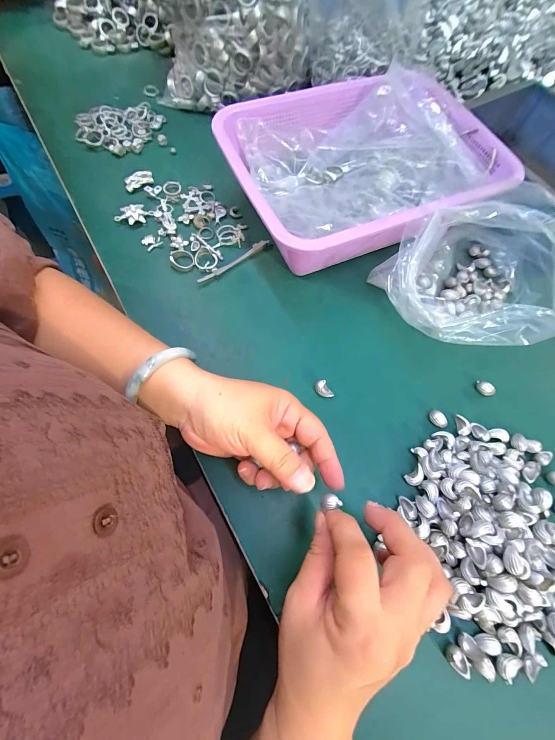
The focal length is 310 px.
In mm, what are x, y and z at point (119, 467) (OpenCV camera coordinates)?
(-86, 53, 167)

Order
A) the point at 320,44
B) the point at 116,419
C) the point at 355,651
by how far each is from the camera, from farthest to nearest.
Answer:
1. the point at 320,44
2. the point at 116,419
3. the point at 355,651

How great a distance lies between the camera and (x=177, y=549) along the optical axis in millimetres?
169

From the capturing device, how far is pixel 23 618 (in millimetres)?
118

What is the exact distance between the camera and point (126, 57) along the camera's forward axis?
1.680ft

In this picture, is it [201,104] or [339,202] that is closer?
[339,202]

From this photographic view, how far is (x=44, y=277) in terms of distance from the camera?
0.815ft

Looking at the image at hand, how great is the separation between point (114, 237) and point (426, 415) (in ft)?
1.328

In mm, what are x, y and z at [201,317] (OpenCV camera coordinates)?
(-83, -58, 336)

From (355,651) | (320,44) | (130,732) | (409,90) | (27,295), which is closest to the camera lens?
(130,732)

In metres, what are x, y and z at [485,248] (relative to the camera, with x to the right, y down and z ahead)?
(0.259, -0.151, 0.383)

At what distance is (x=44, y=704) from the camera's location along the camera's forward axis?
10.9 cm

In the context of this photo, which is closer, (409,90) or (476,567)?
(476,567)

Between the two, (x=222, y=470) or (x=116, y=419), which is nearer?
(x=116, y=419)

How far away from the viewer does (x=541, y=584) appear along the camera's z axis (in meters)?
0.232

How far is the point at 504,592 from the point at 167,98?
715 mm

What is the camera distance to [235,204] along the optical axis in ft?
1.304

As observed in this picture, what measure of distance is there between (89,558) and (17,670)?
38 millimetres

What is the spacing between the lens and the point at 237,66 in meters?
0.409

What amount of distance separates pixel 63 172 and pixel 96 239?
129 millimetres

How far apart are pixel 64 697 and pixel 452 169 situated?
515mm

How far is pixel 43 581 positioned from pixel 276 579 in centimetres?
17.4

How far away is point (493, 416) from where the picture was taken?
31.7 centimetres
